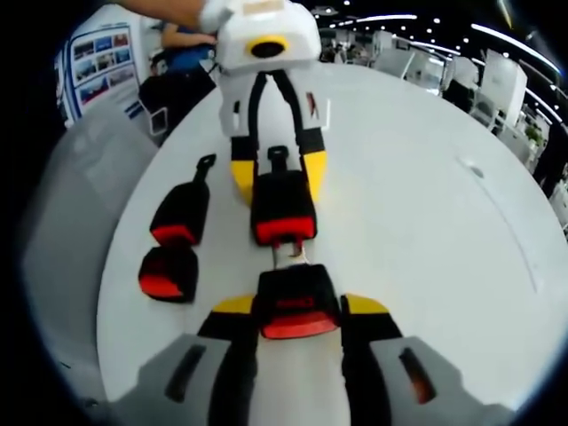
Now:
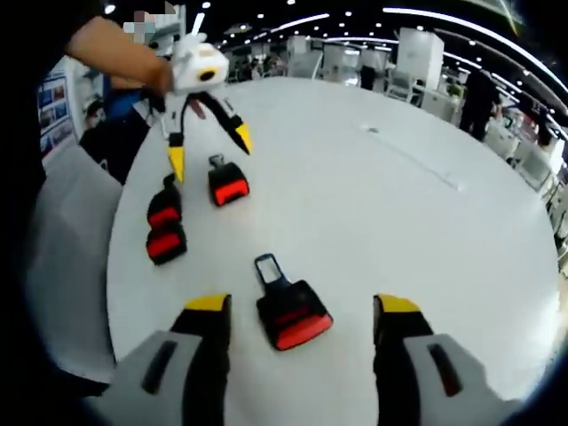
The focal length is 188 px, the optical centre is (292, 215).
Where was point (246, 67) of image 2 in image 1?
[329, 51]
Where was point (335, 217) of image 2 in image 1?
[422, 319]
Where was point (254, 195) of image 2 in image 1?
[318, 238]
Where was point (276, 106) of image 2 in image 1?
[364, 98]
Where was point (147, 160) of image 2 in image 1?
[195, 125]
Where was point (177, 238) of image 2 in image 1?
[179, 286]
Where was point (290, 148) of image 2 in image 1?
[383, 166]
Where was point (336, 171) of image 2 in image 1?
[440, 230]
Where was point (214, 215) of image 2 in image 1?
[248, 252]
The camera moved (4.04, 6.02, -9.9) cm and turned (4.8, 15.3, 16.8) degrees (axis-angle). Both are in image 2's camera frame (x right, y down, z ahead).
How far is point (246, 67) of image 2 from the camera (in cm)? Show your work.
In image 1: (329, 51)
Lens distortion: too large to triangulate
Estimated depth ≈ 395.0 cm
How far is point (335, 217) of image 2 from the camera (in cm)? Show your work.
In image 1: (422, 319)
Lens distortion: too large to triangulate
Estimated depth ≈ 22.4 cm
